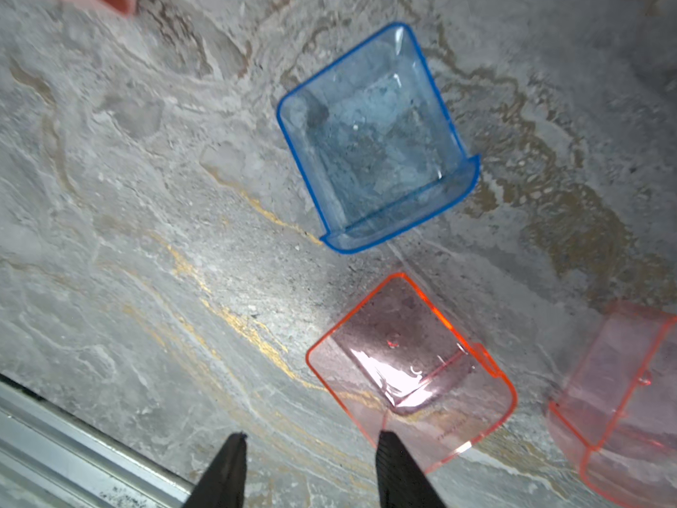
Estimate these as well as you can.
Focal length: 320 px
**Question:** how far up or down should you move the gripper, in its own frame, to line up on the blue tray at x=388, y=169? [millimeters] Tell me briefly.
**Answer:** Move 62 mm up.

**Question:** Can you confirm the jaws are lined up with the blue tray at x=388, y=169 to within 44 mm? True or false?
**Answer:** False

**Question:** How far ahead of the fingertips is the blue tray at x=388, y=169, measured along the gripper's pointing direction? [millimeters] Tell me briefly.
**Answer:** 75 mm from the fingertips.

